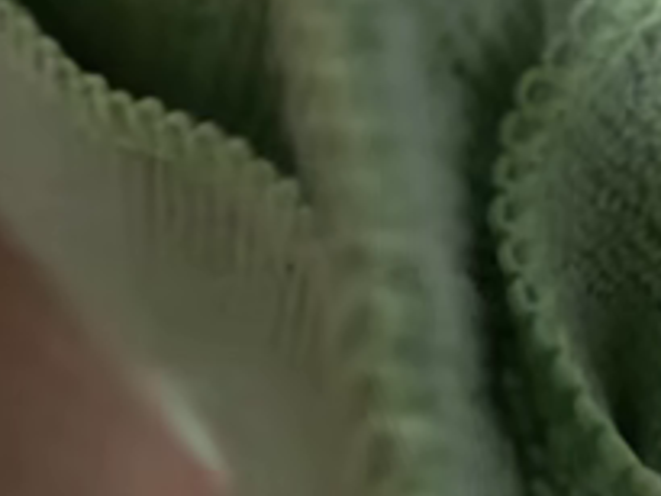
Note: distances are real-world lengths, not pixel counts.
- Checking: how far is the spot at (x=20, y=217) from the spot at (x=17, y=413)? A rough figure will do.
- 38 mm.
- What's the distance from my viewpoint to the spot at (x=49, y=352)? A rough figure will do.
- 226 mm.
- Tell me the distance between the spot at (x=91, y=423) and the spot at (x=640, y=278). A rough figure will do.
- 155 mm.
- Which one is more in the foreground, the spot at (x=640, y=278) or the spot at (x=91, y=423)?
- The spot at (x=640, y=278).
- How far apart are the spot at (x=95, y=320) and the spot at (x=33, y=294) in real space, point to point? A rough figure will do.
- 13 mm.
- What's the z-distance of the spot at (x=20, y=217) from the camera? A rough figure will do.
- 219 mm.
